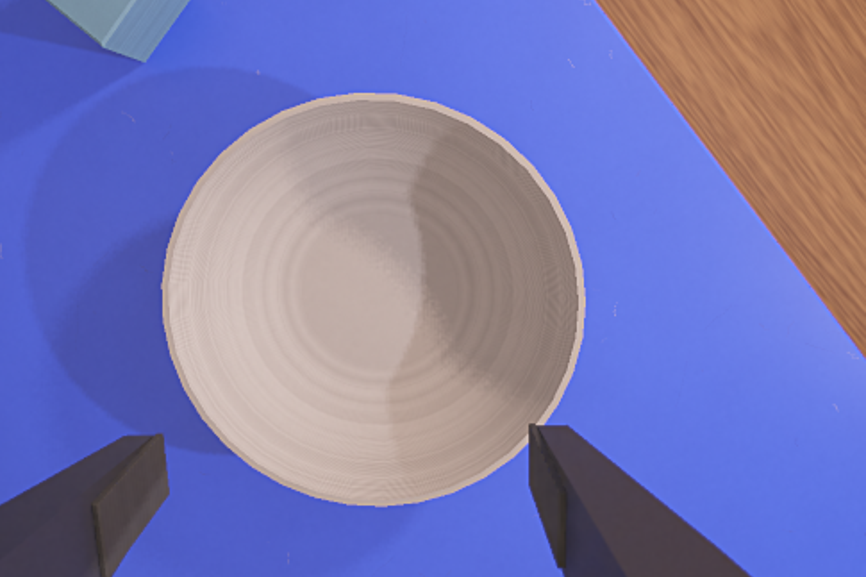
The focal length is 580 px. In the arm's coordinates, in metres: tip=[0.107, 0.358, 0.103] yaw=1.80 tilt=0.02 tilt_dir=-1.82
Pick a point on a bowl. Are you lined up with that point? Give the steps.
Bowl: pixel (374, 299)
Where the gripper would land: (385, 313)
Error right in the image ~ -0.005 m
Error up in the image ~ 0.007 m
Image right, in the arm's axes = (cos(yaw), sin(yaw)) = (cos(1.80), sin(1.80)) = (-0.227, 0.974)
Image up, in the arm's axes = (-sin(yaw), cos(yaw)) = (-0.974, -0.227)
Move = error right * image right + error up * image up = -0.005 * (-0.227, 0.974) + 0.007 * (-0.974, -0.227) = (-0.006, -0.006) m
Target = tip + move = (0.107, 0.358) + (-0.006, -0.006) = (0.101, 0.352) m
Length of the move = sqrt((-0.006)**2 + (-0.006)**2) = 0.008 m
Lined up (within 0.02 m)? 0.008 < 0.02, so yes
